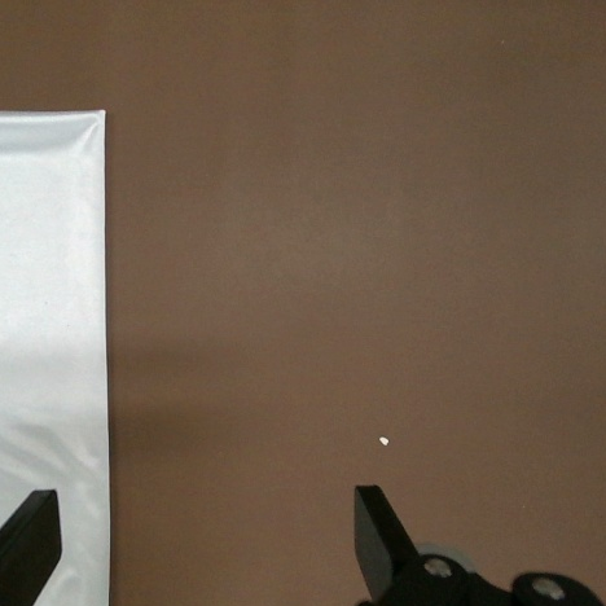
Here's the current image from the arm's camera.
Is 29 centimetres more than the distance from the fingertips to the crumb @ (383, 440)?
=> No
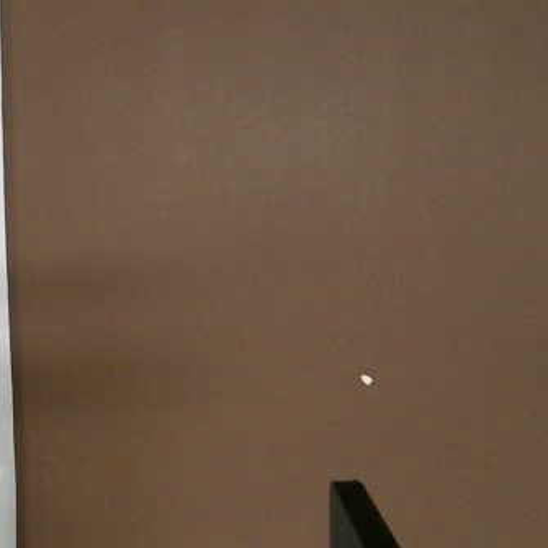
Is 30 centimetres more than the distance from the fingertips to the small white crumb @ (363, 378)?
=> No
